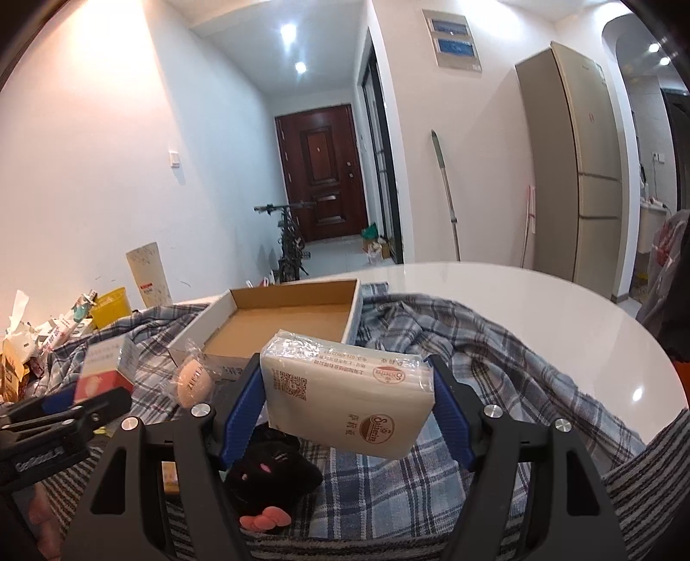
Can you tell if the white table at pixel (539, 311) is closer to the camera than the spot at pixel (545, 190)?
Yes.
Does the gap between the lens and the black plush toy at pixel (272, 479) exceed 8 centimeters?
Yes.
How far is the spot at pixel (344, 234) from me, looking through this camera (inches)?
166.8 inches.
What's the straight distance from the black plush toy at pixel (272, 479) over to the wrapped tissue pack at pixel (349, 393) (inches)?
3.9 inches.
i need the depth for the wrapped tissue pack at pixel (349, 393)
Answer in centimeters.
9.5 centimeters.
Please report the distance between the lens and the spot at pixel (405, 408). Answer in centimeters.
9.3 centimeters.
